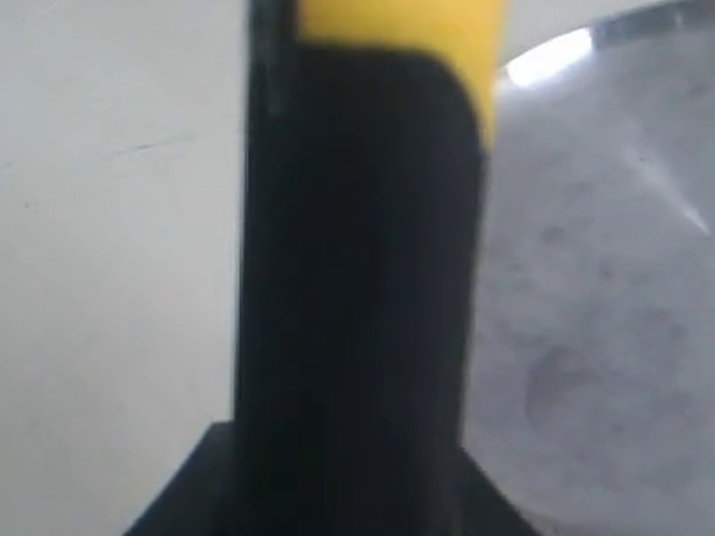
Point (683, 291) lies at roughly 29.9 cm from the camera.
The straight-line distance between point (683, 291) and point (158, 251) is 23.8 cm.
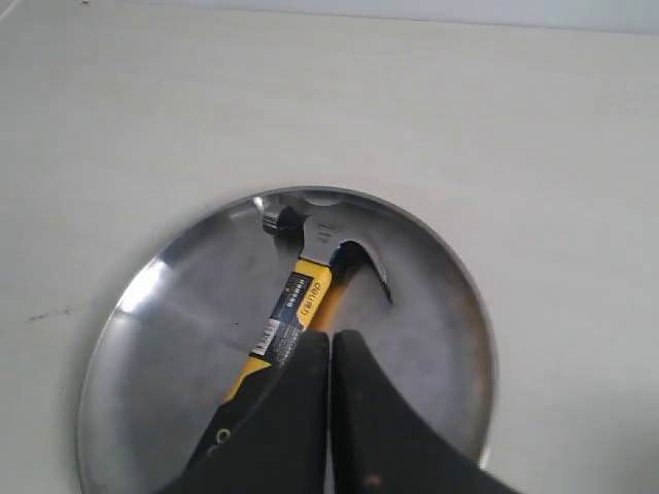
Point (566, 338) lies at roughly 29.7 cm from the camera.
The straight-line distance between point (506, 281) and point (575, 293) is 3.9 cm.
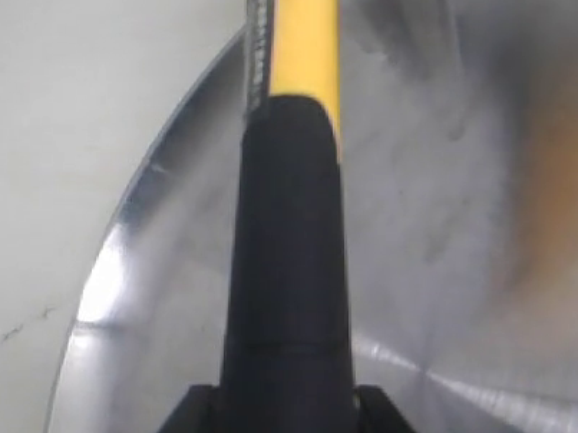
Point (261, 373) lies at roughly 9.6 cm from the camera.
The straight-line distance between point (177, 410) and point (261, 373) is 1.7 cm.
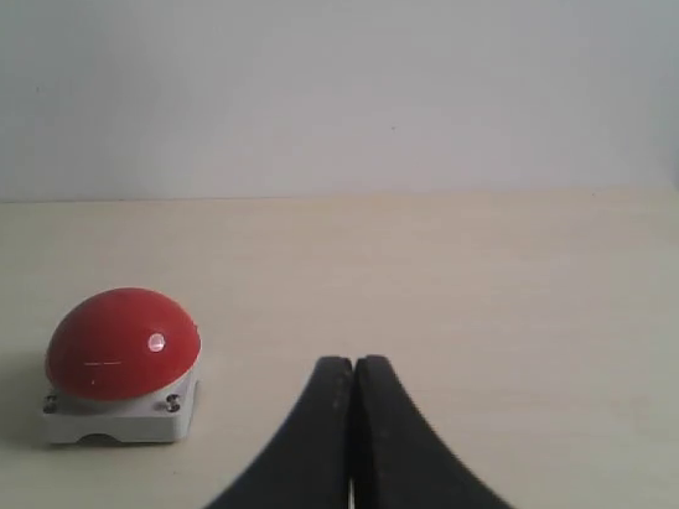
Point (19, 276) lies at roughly 55.4 cm from the camera.
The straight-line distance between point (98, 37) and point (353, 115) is 26.7 cm.
